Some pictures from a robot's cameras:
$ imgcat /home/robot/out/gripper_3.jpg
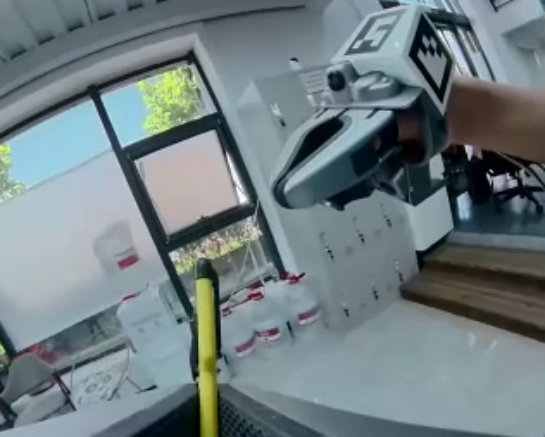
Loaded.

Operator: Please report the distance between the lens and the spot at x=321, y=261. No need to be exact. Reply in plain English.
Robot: Seen from the camera, the spot at x=321, y=261 lies at a depth of 2.2 m.
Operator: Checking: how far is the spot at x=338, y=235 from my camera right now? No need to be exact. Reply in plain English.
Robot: The camera's distance to the spot at x=338, y=235 comes out to 2.2 m.
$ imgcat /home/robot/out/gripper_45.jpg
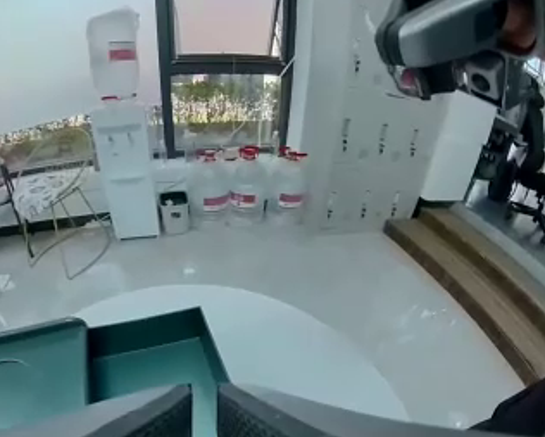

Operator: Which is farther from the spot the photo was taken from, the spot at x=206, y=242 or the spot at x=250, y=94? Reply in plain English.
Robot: Comparing the spot at x=206, y=242 with the spot at x=250, y=94, the object at greater depth is the spot at x=250, y=94.
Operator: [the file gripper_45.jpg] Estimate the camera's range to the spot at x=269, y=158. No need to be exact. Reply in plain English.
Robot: From where the picture was taken, the spot at x=269, y=158 is about 2.3 m away.
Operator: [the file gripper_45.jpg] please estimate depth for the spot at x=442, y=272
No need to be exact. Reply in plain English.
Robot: Looking through the camera, the spot at x=442, y=272 is about 1.9 m away.
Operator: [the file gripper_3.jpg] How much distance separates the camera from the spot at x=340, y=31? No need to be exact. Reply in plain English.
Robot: From where the picture was taken, the spot at x=340, y=31 is about 3.2 m away.
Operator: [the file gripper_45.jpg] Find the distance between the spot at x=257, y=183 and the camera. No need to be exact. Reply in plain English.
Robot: The spot at x=257, y=183 appears at a camera distance of 2.2 m.
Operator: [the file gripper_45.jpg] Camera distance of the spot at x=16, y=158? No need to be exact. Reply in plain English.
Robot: Relative to the camera, the spot at x=16, y=158 sits at a depth of 1.8 m.
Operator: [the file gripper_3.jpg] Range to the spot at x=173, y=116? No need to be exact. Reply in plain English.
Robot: Looking through the camera, the spot at x=173, y=116 is about 2.6 m away.
